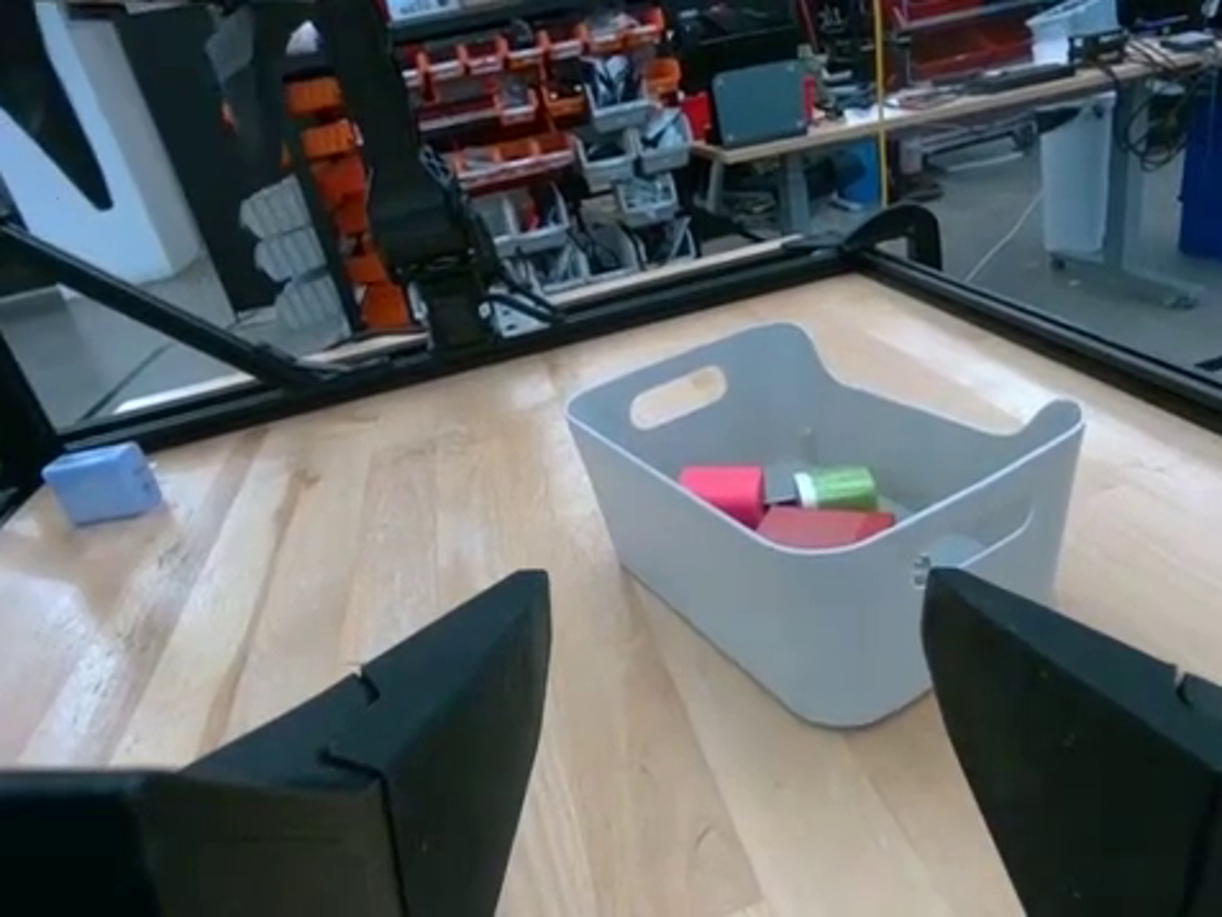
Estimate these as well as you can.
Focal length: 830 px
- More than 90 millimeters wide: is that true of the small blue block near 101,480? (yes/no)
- No
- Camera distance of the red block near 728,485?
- About 390 millimeters
